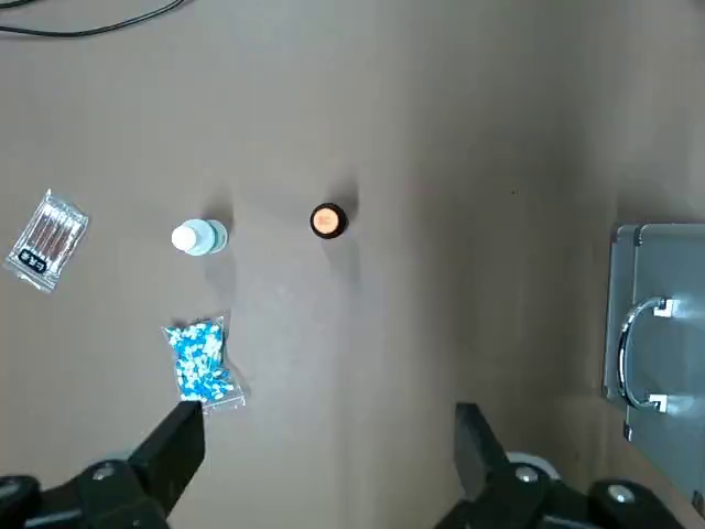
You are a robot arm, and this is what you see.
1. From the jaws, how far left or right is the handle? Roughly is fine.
right by 309mm
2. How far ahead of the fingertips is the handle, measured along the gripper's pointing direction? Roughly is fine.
268mm
